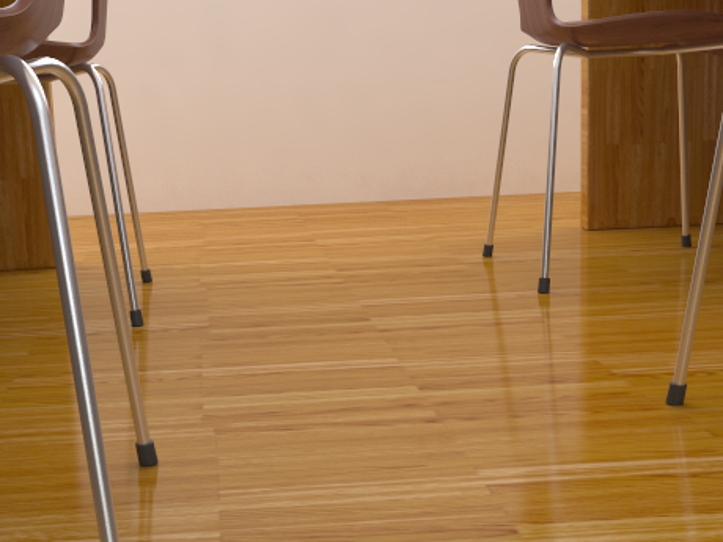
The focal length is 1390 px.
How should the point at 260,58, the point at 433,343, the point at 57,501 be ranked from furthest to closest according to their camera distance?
1. the point at 260,58
2. the point at 433,343
3. the point at 57,501

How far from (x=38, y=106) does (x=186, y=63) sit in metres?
2.66

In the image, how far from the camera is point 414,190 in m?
3.58

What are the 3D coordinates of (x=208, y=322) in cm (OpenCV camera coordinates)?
(-22, 7, 195)

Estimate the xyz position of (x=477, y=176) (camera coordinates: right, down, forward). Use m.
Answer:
(0.29, -0.24, 3.59)

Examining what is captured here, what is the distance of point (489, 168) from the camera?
3.60 meters

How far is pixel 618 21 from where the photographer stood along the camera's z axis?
2086mm

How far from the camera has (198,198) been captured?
3.52m

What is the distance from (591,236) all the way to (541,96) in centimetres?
92

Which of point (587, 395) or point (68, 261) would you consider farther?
point (587, 395)

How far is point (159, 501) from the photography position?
1.14 metres

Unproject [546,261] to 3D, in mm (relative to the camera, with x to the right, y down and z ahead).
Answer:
(274, -13, 2107)

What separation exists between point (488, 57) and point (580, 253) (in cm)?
116

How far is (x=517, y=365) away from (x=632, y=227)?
4.20 feet

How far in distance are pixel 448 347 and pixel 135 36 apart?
77.0 inches

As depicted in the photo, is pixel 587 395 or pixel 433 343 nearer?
pixel 587 395

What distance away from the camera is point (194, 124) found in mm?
3491

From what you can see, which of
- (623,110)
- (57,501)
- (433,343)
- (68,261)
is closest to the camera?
(68,261)

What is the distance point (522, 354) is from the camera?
1.68 metres

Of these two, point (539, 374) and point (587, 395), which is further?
point (539, 374)

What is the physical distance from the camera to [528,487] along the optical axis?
3.80 ft

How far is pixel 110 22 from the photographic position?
3.43 m

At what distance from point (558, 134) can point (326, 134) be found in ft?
1.94
